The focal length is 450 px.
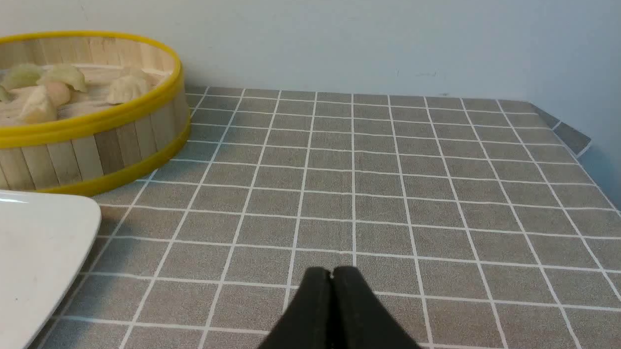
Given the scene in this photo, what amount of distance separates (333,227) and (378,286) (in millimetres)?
70

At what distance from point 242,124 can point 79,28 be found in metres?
0.263

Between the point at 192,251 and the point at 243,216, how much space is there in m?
0.054

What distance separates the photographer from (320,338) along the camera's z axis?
81mm

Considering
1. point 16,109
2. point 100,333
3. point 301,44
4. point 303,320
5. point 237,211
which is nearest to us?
point 303,320

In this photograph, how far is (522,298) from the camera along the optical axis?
12.16 inches

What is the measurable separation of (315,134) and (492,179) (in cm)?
19.0

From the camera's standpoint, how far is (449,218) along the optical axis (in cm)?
38.2

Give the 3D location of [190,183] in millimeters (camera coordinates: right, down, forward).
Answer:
(-111, 8, 417)

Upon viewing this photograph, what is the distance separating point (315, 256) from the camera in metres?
0.338

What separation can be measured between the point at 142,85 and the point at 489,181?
14.85 inches

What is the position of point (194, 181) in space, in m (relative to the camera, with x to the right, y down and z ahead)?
(-0.107, 0.007, 0.420)

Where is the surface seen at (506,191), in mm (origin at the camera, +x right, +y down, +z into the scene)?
(183, 16, 418)

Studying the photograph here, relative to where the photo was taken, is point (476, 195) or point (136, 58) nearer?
point (476, 195)

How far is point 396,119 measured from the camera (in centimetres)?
54.0

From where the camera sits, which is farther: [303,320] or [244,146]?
[244,146]

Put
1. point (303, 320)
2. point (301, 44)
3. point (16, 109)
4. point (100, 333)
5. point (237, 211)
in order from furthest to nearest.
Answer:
1. point (301, 44)
2. point (16, 109)
3. point (237, 211)
4. point (100, 333)
5. point (303, 320)

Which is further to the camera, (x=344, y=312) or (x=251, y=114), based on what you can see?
(x=251, y=114)

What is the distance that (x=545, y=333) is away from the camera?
28.5 cm

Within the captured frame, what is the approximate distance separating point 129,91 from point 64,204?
0.603ft

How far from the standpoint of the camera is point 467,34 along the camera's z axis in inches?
21.85

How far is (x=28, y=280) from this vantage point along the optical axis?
12.12 inches

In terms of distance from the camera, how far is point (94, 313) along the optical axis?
0.293 metres
